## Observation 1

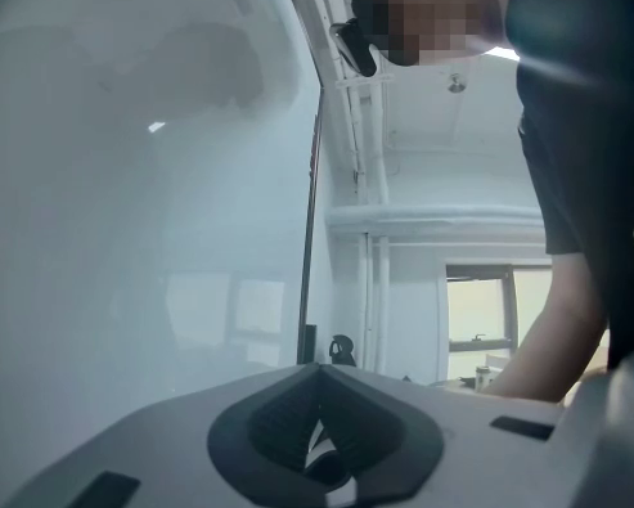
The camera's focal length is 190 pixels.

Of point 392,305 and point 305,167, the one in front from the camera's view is point 305,167.
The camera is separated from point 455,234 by 1.80 m.
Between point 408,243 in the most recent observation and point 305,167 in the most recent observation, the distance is 1.92 m.
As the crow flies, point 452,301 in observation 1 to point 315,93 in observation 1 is 2.24 m.
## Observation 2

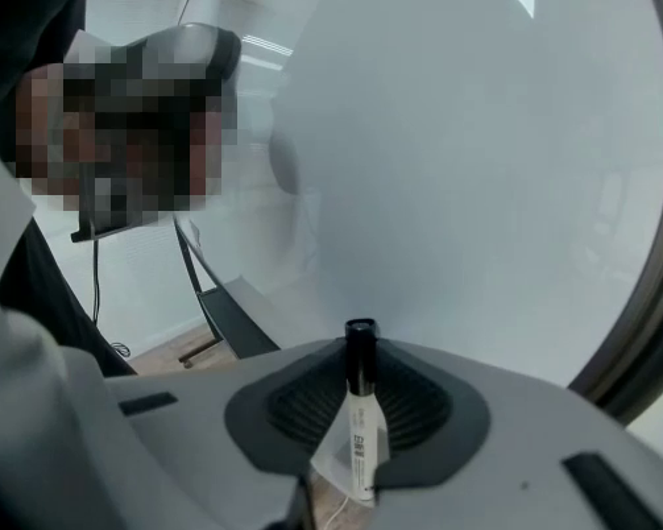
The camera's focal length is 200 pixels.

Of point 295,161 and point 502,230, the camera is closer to point 502,230.
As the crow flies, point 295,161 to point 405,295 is 0.12 m.
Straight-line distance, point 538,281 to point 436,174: 0.07 m.
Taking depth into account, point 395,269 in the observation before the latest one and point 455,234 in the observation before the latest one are 0.77 m apart.
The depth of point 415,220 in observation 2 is 0.09 m.
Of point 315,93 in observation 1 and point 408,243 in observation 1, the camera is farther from point 408,243 in observation 1.
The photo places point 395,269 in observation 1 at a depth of 1.90 m.
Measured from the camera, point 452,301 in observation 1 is 1.81 m away.
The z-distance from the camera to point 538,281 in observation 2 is 0.06 m.
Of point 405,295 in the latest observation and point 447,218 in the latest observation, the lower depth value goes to point 447,218 in the latest observation.
